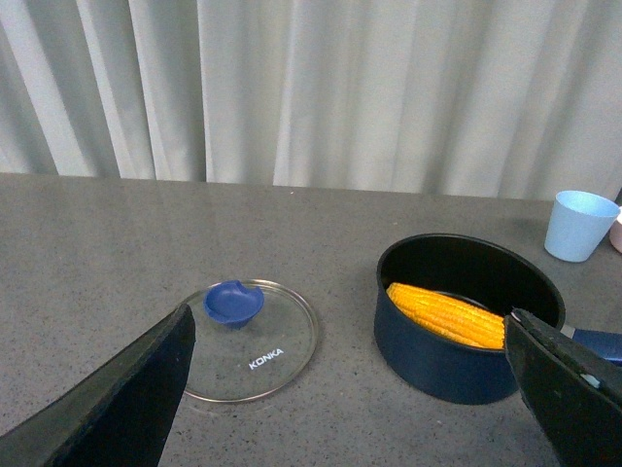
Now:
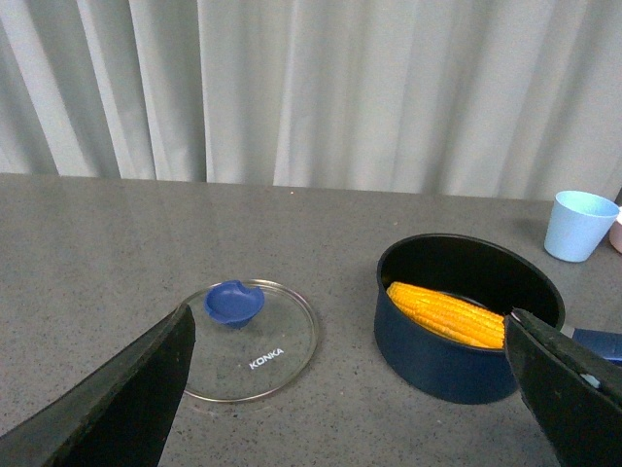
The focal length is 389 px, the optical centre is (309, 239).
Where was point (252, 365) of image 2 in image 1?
[251, 365]
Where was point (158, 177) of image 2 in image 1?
[158, 177]
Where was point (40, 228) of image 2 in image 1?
[39, 227]
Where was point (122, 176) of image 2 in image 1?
[122, 176]
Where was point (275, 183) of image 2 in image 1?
[275, 183]
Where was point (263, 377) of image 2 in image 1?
[263, 378]
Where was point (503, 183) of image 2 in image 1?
[503, 183]
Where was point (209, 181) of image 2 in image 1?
[209, 181]
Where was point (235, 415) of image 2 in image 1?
[235, 416]
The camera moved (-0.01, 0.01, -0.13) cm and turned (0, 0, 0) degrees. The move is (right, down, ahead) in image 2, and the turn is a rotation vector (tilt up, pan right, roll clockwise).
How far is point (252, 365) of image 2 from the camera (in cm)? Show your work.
In image 1: (251, 365)
Lens distortion: small
With the camera's turn undone = (251, 365) rotated by (0, 0, 0) degrees = (251, 365)
Parallax in x = 251 - 252 = -1 px, too small to triangulate
Depth ~ 37.9 cm
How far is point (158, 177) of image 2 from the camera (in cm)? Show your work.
In image 1: (158, 177)
Lens distortion: small
With the camera's turn undone = (158, 177) rotated by (0, 0, 0) degrees = (158, 177)
Parallax in x = 158 - 158 = 0 px, too small to triangulate
Depth ~ 73.0 cm
